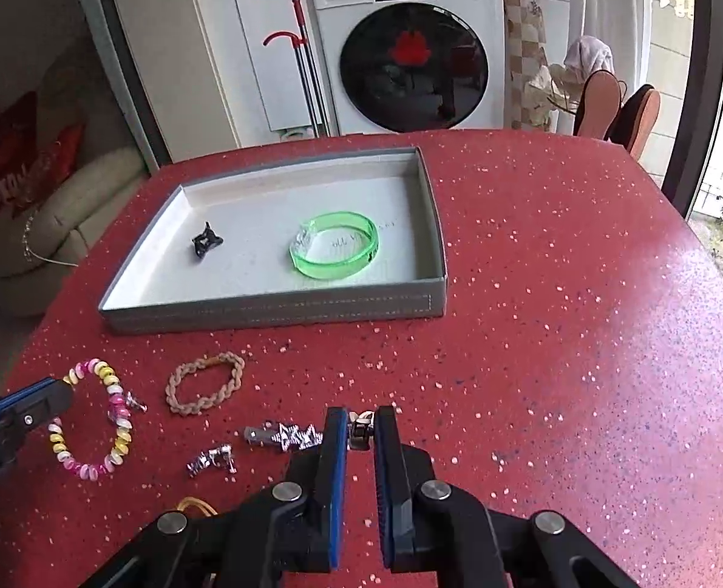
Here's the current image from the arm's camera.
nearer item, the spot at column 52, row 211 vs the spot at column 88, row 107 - The spot at column 52, row 211.
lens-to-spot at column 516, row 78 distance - 110.3 centimetres.
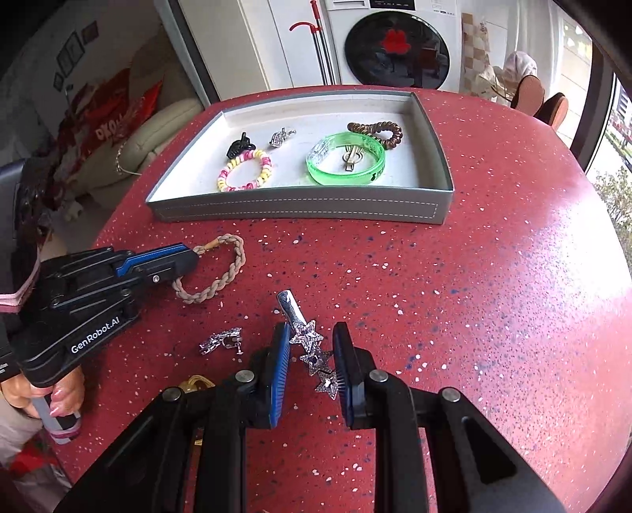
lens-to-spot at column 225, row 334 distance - 14.9 centimetres.
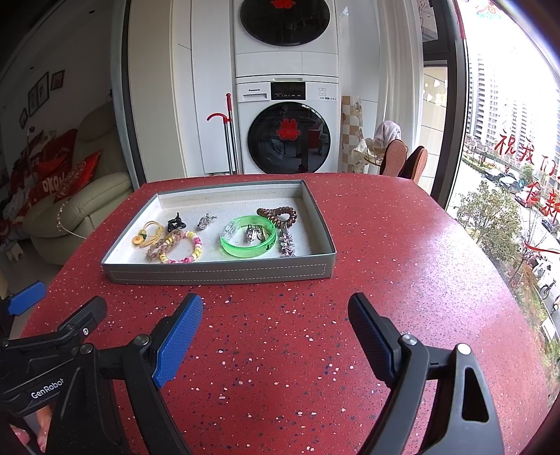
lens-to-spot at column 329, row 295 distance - 21.8 centimetres.
